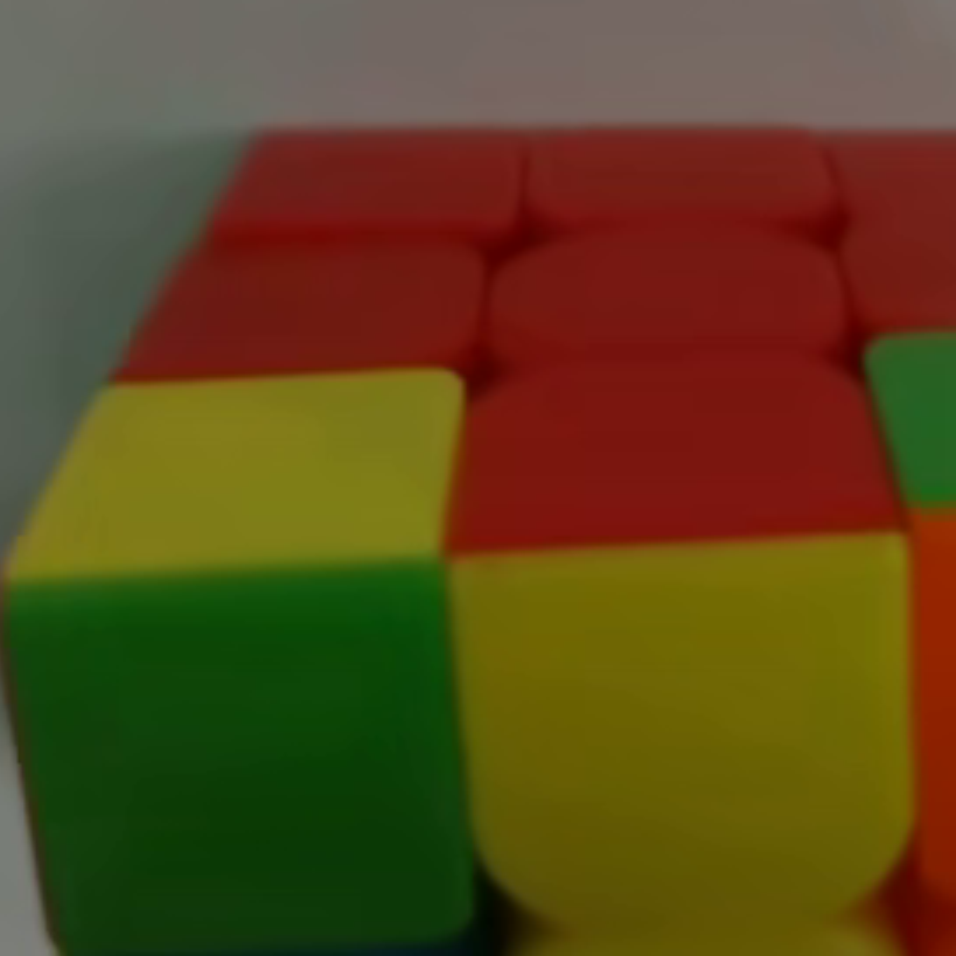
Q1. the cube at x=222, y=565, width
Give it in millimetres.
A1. 17 millimeters.

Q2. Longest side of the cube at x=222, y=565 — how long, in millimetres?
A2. 25 millimeters.

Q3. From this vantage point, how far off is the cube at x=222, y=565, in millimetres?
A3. 83 millimeters.

